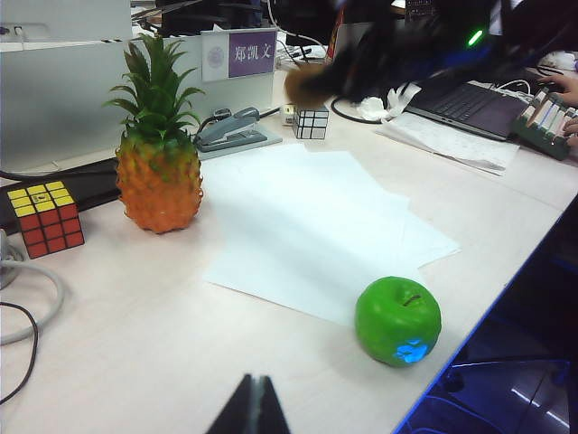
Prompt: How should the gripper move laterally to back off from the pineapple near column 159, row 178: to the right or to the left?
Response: Right.

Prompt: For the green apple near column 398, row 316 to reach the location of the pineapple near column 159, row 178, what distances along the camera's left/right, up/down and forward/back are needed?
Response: Left: 246 mm, then up: 132 mm, then forward: 108 mm.

